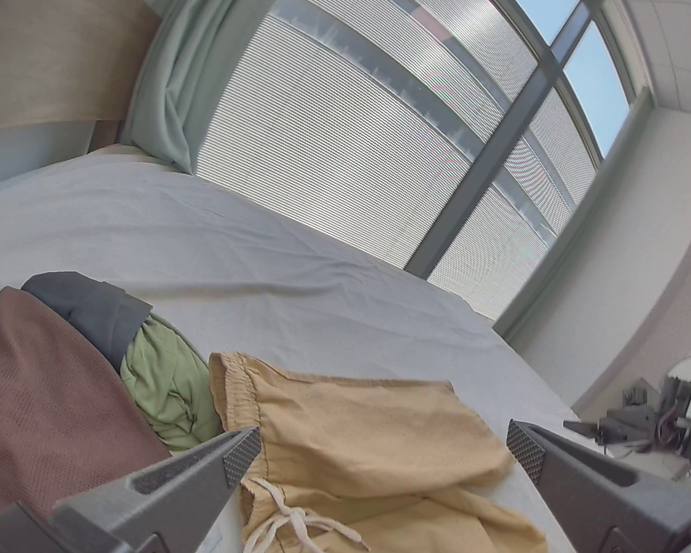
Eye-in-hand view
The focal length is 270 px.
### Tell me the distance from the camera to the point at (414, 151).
Estimated at 4.1 feet.

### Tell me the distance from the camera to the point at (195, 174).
Estimated at 3.2 feet.

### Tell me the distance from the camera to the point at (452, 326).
Estimated at 3.1 feet.

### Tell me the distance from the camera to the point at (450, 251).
Estimated at 4.9 feet.

